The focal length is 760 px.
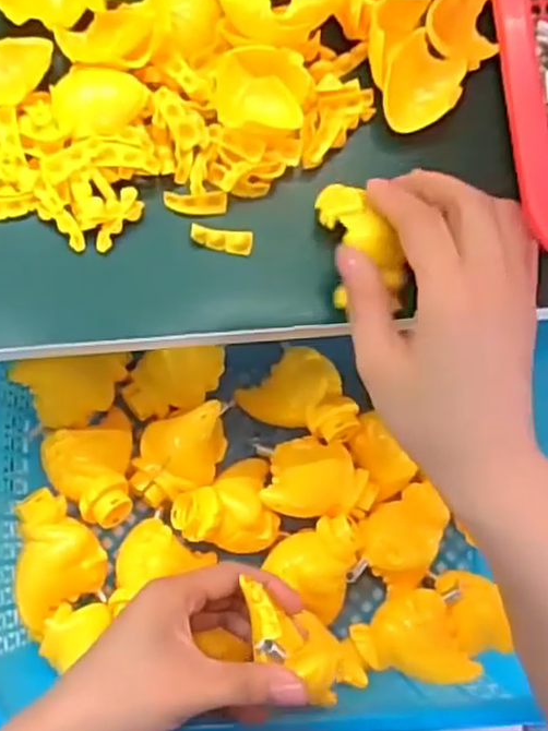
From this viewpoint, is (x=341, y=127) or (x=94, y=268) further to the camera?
(x=94, y=268)

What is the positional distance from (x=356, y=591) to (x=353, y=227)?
0.816 feet

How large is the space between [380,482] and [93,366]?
19.2 centimetres

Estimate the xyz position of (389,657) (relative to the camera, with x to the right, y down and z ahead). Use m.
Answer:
(0.068, 0.174, 0.445)

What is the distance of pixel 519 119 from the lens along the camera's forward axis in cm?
33.5

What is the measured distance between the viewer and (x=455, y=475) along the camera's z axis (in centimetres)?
33.9

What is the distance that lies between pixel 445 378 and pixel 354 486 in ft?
0.504

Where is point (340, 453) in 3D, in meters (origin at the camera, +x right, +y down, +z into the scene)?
(0.040, 0.055, 0.472)

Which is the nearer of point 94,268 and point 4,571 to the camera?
point 4,571

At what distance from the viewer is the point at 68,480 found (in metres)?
0.426

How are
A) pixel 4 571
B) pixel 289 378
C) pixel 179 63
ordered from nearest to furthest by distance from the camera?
pixel 179 63 < pixel 4 571 < pixel 289 378

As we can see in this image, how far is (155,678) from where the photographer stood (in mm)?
329

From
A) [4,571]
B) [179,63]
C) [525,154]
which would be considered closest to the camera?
[525,154]

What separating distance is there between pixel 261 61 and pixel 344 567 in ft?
0.912

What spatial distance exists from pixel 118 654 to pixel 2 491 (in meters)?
0.133

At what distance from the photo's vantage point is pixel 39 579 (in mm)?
411

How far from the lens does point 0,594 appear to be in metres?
0.410

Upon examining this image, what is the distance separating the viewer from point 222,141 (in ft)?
1.224

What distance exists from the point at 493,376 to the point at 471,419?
2.0 centimetres

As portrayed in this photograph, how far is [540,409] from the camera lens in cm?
48.7

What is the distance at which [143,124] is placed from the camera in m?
0.373

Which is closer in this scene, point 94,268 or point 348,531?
point 348,531

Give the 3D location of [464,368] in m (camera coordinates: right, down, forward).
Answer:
(0.079, 0.003, 0.332)
